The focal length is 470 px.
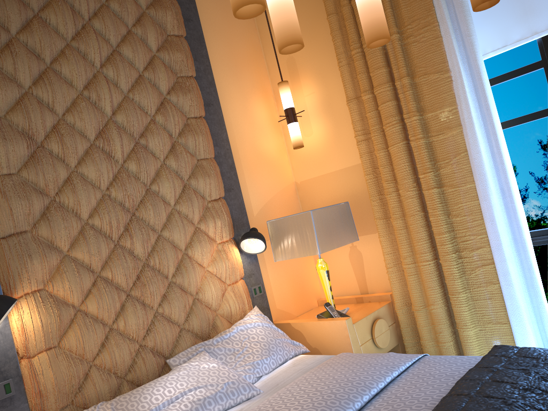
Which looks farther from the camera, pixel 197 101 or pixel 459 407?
pixel 197 101

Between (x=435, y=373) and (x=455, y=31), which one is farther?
(x=455, y=31)

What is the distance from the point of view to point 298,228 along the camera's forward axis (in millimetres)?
3214

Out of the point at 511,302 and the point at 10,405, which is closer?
the point at 10,405

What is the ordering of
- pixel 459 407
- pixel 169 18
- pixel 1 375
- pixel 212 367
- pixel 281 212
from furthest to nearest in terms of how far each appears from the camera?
pixel 281 212 > pixel 169 18 > pixel 212 367 > pixel 1 375 > pixel 459 407

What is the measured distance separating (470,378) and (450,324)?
1287 millimetres

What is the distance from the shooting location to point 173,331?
9.24 ft

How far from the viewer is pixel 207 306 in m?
3.06

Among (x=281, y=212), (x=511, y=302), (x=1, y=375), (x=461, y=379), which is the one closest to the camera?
(x=461, y=379)

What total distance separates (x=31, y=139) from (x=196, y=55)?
4.67 ft

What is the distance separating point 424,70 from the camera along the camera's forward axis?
303 centimetres

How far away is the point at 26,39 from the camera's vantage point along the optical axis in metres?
2.51

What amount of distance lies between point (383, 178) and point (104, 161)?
71.2 inches

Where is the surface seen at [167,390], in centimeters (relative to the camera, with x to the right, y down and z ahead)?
(-54, 89, 240)

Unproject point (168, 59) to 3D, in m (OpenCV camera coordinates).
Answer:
(-0.71, -1.05, 3.19)

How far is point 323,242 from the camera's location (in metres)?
3.16

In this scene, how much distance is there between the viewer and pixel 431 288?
3144mm

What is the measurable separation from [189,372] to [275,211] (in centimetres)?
160

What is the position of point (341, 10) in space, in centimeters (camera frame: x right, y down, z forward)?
(47, -143, 330)

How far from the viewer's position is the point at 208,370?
2.55 metres

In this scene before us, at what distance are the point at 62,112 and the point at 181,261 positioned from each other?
1101mm

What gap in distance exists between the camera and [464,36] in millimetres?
2901

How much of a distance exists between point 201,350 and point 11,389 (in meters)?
1.02
